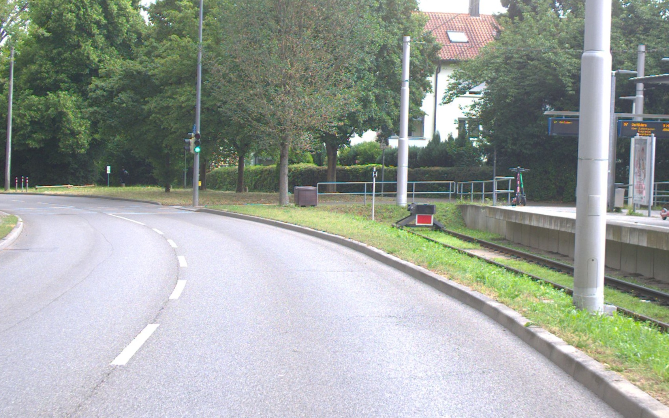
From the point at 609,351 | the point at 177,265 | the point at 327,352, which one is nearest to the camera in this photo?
the point at 609,351

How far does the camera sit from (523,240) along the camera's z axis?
42.4 meters

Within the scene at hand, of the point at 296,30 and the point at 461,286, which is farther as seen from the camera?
the point at 296,30

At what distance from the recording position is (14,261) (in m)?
23.9

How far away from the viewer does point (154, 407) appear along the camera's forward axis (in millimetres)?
8983

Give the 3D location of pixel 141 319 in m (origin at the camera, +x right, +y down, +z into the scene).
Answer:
(-2.06, 1.17, 14.44)

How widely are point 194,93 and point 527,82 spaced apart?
15288 mm

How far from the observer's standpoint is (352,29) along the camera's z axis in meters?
50.2

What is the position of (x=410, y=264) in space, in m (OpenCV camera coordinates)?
(1.23, 0.90, 22.00)

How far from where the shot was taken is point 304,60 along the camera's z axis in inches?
1947

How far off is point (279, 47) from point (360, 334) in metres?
34.1

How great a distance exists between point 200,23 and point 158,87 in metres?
3.75

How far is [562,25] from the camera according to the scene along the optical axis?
56.8 metres

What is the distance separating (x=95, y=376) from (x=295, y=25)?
130 ft

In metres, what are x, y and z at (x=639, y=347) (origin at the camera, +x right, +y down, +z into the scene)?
(2.55, 1.15, 11.32)

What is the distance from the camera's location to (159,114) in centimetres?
6615

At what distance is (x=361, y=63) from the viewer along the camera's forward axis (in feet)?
162

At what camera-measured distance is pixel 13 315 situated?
14.8 meters

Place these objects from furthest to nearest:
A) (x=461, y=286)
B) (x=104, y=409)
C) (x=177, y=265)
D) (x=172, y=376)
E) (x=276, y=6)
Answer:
(x=276, y=6), (x=177, y=265), (x=461, y=286), (x=172, y=376), (x=104, y=409)

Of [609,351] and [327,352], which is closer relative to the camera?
[609,351]

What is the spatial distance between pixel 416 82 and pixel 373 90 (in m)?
2.97

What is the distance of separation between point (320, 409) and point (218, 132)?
54.1 m

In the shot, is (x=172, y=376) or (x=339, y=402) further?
(x=172, y=376)
